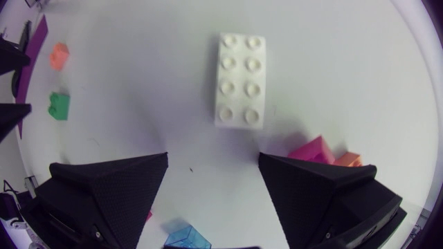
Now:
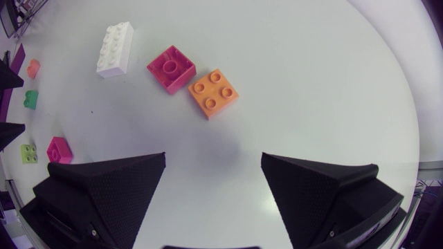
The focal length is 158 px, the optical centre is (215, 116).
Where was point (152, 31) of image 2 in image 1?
[291, 64]
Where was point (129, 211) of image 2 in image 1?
on the gripper
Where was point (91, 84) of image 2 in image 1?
[181, 129]
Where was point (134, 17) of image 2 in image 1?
[253, 21]
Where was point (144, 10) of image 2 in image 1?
[267, 13]
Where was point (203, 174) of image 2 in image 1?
hidden
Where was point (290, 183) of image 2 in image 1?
on the gripper
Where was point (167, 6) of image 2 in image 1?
[304, 23]
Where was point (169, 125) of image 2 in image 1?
hidden
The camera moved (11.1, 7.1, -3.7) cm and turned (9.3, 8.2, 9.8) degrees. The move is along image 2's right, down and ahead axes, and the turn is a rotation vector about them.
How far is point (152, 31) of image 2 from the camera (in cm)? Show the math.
Same point in image 1: (291, 64)
Lens distortion: too large to triangulate
Estimated depth: about 15.6 cm
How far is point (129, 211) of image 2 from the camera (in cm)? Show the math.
Same point in image 1: it moves with the camera, so can't triangulate
Estimated depth: about 6.2 cm
